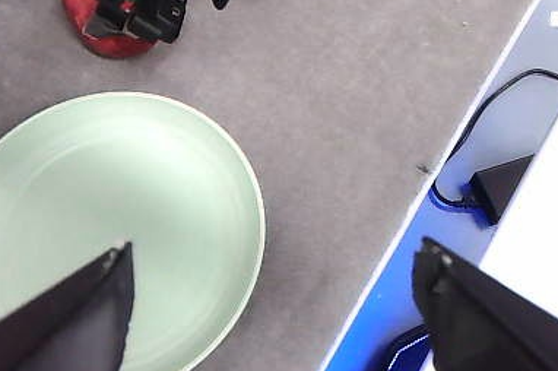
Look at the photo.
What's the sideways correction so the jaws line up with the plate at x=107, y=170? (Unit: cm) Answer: 11 centimeters to the left.
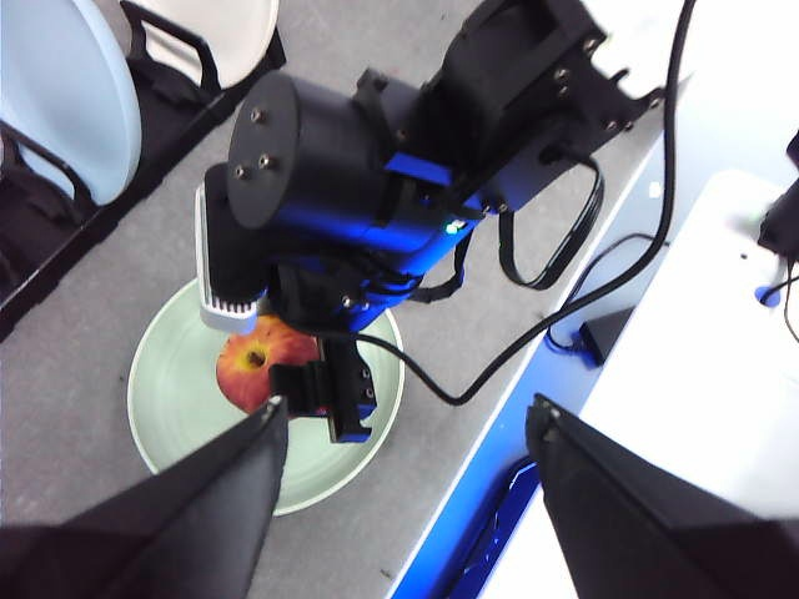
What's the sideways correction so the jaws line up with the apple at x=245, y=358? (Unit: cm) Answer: 9 centimeters to the left.
